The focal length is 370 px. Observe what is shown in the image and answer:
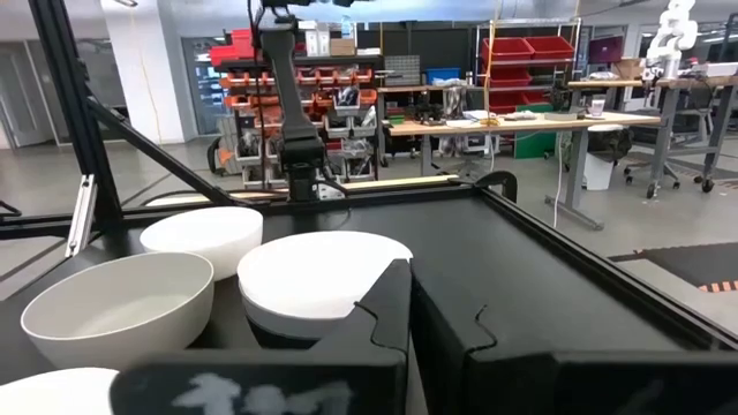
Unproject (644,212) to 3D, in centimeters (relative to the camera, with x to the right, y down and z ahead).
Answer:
(208.3, 2.6, 283.4)

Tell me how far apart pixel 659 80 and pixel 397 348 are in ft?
12.585

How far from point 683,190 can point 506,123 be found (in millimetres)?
2137

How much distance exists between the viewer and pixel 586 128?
8.084 feet

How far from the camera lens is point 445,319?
0.069m

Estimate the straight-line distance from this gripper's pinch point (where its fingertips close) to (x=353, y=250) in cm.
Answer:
25.6

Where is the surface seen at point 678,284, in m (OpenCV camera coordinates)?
(1.589, 0.387, 1.916)

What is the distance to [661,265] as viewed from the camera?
2.098m

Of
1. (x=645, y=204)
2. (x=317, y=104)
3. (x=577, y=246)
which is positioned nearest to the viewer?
(x=577, y=246)

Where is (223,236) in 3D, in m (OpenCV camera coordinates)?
(-0.218, 0.041, 0.552)

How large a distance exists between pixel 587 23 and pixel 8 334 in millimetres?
5005

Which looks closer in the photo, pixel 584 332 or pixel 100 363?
pixel 100 363

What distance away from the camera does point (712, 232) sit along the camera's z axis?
8.052 ft

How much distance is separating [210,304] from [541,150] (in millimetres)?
4568

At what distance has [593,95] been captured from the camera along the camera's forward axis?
323.6 centimetres

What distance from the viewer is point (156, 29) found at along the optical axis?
4555 mm

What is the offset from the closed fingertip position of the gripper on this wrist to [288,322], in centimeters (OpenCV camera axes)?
(-7.2, 6.6, 17.1)

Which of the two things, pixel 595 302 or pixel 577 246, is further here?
pixel 577 246

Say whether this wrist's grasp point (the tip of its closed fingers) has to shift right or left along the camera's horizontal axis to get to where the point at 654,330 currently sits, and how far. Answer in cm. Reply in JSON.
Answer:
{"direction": "right", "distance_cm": 26.6}

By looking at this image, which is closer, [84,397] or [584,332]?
[84,397]

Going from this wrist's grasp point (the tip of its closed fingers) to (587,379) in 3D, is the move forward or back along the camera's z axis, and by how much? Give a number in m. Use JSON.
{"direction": "back", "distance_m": 0.074}

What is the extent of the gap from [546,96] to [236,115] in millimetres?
3045

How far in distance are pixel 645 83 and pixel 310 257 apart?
3.665 metres

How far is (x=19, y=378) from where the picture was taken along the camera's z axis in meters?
0.340

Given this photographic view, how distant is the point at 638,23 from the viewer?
4.003 metres

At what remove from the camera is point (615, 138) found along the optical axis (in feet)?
10.162

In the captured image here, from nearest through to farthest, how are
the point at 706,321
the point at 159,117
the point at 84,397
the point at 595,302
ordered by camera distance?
the point at 84,397 < the point at 706,321 < the point at 595,302 < the point at 159,117
